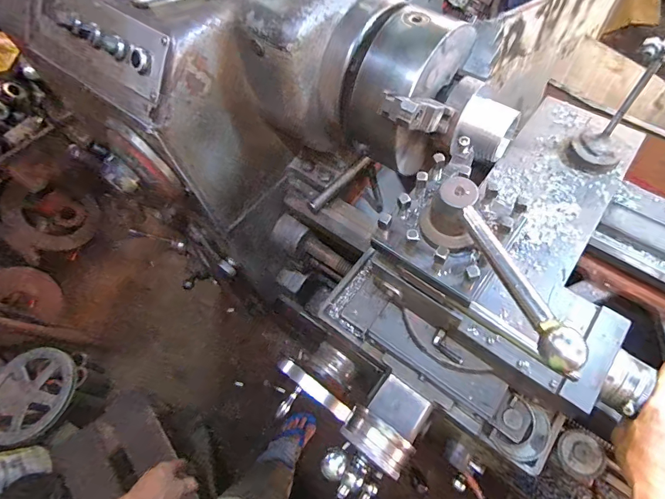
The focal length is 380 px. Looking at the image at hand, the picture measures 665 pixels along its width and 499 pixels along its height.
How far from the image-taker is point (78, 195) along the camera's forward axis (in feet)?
5.542

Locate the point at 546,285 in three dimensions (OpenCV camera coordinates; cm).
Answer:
(27.5, 4.6, 46.2)

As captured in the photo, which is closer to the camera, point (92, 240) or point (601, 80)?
point (601, 80)

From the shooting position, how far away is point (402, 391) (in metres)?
0.512

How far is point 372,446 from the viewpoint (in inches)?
18.96

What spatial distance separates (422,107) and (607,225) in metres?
0.451

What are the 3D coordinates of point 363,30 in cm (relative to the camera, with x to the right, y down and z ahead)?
(4.3, -29.6, 51.4)

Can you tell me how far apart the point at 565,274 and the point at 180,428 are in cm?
132.5

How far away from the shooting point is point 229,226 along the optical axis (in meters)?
0.757

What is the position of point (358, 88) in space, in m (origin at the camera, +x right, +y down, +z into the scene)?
(0.037, -0.216, 0.513)

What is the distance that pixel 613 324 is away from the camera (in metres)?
0.421

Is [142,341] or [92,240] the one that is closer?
[142,341]

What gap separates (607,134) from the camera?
588 millimetres

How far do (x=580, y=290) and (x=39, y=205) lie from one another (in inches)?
77.15

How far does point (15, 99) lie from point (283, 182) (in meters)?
1.224

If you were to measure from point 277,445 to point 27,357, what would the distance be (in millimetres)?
753

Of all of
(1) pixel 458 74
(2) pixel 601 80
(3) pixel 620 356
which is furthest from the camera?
(2) pixel 601 80

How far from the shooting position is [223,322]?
1.621 m

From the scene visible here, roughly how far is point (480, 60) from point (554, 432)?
0.529 m

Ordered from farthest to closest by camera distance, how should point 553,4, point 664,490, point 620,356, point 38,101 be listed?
point 38,101
point 553,4
point 620,356
point 664,490

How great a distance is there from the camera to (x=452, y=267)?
1.307 ft

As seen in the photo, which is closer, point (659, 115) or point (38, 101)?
point (659, 115)

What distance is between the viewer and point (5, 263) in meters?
1.644
